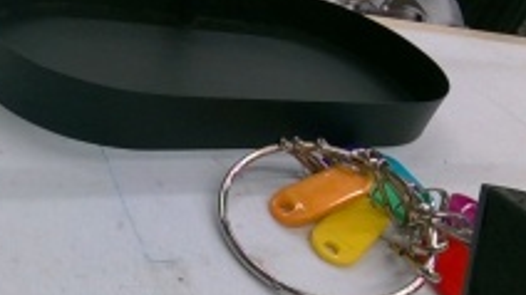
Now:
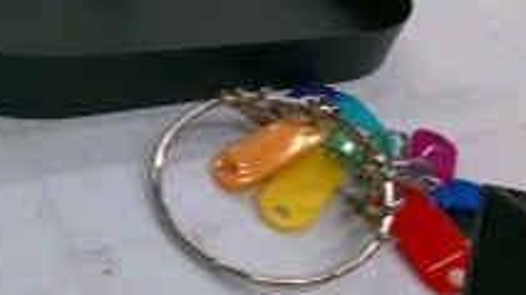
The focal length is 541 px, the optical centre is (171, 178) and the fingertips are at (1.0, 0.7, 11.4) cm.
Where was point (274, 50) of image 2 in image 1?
[321, 113]
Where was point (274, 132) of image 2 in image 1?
[326, 179]
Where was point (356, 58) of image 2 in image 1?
[396, 125]
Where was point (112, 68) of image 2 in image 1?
[189, 108]
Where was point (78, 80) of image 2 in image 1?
[158, 115]
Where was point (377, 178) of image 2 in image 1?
[422, 223]
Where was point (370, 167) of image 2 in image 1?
[415, 214]
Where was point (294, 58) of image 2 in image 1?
[340, 121]
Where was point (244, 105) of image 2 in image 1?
[300, 153]
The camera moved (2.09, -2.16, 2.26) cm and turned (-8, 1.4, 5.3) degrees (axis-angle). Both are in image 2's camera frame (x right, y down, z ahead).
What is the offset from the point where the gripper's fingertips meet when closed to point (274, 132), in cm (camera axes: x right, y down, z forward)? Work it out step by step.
Same point in image 1: (326, 179)
Lens distortion: small
Corrected for the turn = (326, 179) rotated by (8, -1.4, -5.3) degrees = (309, 89)
Parallax in y = 89 − 132 = -43 px
Pixels from centre = 89 − 178 = -89 px
Depth = (focal length × move down − pixels from centre × move ahead) ÷ parallax = (541 × (-2.16) − (-89) × 2.26) ÷ (-43) = (-1168.56 − (-201.14)) ÷ (-43) = -967.42 ÷ (-43) = 22.5 cm
Right of the camera = (x − centre x) × depth ÷ focal length = (274 − 171) × 22.5 ÷ 541 = 4.3 cm
Down from the camera = (y − centre y) × depth ÷ focal length = (132 − 178) × 22.5 ÷ 541 = -1.9 cm
Offset = (right, down, depth) − fingertips = (4.3, -1.9, 22.5) − (1.0, 0.7, 11.4) = (3.3, -2.6, 11.1) cm
Between the fingers? no
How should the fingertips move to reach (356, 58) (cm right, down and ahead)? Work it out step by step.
Same point in image 1: (396, 125)
Lens distortion: small
Corrected for the turn = (396, 125) rotated by (8, -1.4, -5.3) degrees = (377, 28)
Parallax in y = 28 − 58 = -30 px
Pixels from centre = 28 − 178 = -150 px
Depth = (focal length × move down − pixels from centre × move ahead) ÷ parallax = (541 × (-2.16) − (-150) × 2.26) ÷ (-30) = (-1168.56 − (-339)) ÷ (-30) = -829.56 ÷ (-30) = 27.7 cm
Right of the camera = (x − centre x) × depth ÷ focal length = (356 − 171) × 27.7 ÷ 541 = 9.5 cm
Down from the camera = (y − centre y) × depth ÷ focal length = (58 − 178) × 27.7 ÷ 541 = -6.1 cm
Offset = (right, down, depth) − fingertips = (9.5, -6.1, 27.7) − (1.0, 0.7, 11.4) = (8.5, -6.8, 16.3) cm
Between the fingers? no
